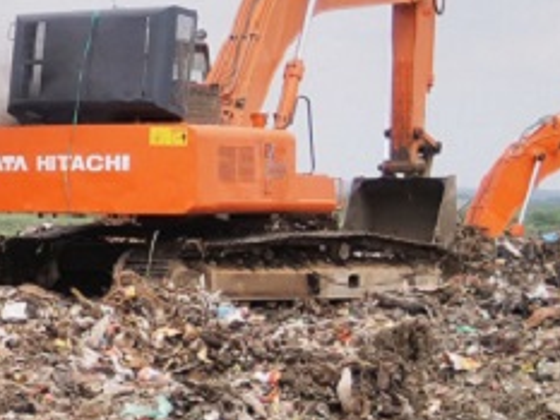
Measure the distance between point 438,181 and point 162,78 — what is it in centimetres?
280

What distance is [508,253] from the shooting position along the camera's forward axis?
12393 mm

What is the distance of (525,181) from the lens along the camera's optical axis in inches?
515

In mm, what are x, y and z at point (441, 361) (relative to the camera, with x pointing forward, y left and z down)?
(9326, -954, 899)

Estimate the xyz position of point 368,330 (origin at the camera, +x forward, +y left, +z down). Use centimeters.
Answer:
(936, -53, 72)

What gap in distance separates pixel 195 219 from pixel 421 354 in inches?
84.6

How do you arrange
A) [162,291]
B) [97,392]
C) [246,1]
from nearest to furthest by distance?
[97,392]
[162,291]
[246,1]

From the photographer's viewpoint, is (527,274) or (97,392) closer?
(97,392)

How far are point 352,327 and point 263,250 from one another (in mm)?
1225

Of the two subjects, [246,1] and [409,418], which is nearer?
[409,418]

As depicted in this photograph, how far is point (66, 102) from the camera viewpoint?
33.8ft

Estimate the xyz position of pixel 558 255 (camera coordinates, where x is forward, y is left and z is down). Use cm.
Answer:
(1226, -217, 35)

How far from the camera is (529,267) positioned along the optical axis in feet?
39.7

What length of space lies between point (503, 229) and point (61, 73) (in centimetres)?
437

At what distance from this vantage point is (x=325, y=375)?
8.13 meters

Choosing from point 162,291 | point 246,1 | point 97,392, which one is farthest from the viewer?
point 246,1

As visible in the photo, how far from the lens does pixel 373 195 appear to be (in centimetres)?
1236

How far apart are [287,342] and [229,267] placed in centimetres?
157

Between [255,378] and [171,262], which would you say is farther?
[171,262]

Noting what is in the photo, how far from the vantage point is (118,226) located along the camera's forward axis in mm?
11040

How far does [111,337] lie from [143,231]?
2.31m

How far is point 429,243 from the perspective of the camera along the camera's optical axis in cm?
1163

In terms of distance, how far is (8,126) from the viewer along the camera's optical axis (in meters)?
10.8
